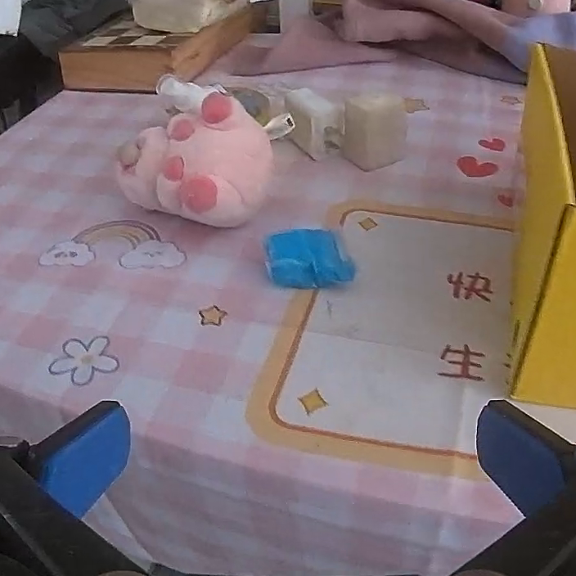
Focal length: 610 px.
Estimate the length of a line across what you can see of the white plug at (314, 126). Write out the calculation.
Physical span ≈ 6.0 cm
Opposite edges: (310, 89), (318, 159)
Span in the image = √((318 - 310)² + (159 - 89)²) = 70 px
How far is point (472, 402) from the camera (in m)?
0.301
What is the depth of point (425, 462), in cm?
27.4
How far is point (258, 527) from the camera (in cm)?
30.4
